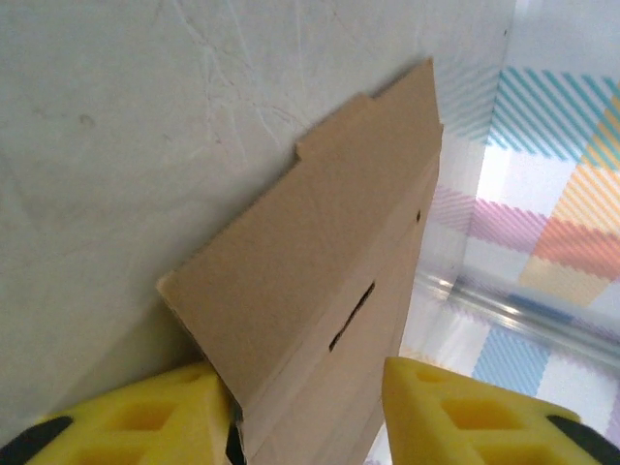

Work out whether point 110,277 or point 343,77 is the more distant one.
Point 343,77

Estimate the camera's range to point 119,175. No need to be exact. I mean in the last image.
~6 centimetres

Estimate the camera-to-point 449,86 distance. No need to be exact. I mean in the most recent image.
~19 centimetres

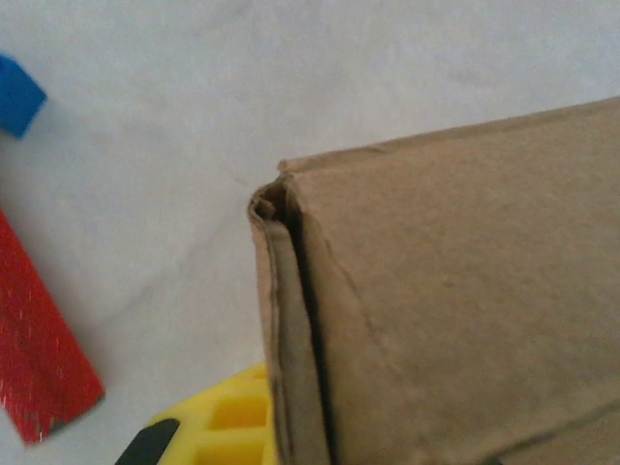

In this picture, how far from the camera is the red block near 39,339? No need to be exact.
~18 centimetres

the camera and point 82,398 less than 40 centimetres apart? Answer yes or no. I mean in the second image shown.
Yes

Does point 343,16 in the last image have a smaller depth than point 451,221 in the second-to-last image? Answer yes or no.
Yes

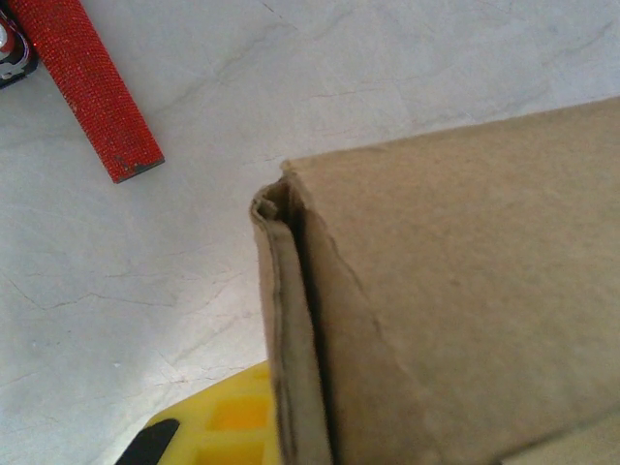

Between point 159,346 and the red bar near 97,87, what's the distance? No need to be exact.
~20 centimetres

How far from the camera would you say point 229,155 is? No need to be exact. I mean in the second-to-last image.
~25 centimetres

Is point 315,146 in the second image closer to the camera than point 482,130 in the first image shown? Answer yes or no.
Yes

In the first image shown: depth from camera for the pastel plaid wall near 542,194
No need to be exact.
~38 centimetres

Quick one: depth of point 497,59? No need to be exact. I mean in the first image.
~27 centimetres

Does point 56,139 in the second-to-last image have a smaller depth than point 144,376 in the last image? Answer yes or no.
Yes

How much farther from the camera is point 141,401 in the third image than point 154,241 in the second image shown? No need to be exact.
8 centimetres

